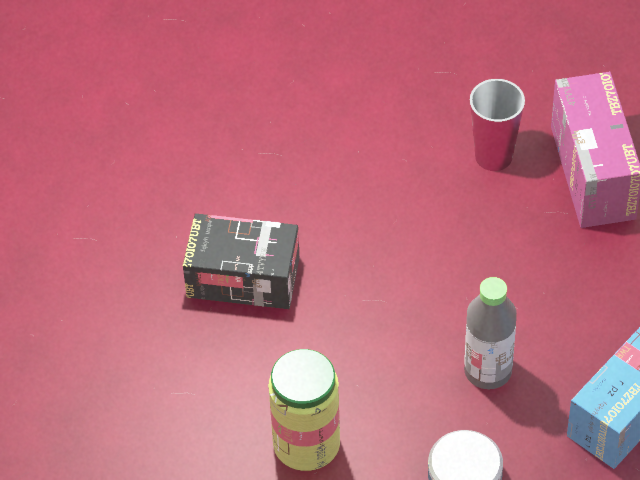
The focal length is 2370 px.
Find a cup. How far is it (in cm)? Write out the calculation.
Location: (496, 122)
Edges: (472, 125), (519, 125)
Apparent size = 519 - 472 = 47 px
True size ≈ 5.7 cm
Depth = focal length × true size / apparent size = 2370 × 5.7 / 47 = 287.4 cm
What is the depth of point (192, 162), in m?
2.986
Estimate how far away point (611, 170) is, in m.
2.844
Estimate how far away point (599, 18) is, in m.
3.110
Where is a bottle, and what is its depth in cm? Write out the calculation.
Location: (490, 336)
Edges: (466, 331), (514, 334)
Apparent size = √((514 - 466)² + (334 - 331)²) = 48 px
True size ≈ 5.5 cm
Depth = focal length × true size / apparent size = 2370 × 5.5 / 48 = 271.6 cm
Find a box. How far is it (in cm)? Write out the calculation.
Location: (596, 149)
Edges: (575, 77), (617, 221)
Apparent size = √((617 - 575)² + (221 - 77)²) = 150 px
True size ≈ 18.6 cm
Depth = focal length × true size / apparent size = 2370 × 18.6 / 150 = 293.9 cm
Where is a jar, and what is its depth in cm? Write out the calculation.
Location: (304, 409)
Edges: (270, 410), (338, 408)
Apparent size = √((338 - 270)² + (410 - 408)²) = 68 px
True size ≈ 7.6 cm
Depth = focal length × true size / apparent size = 2370 × 7.6 / 68 = 264.9 cm
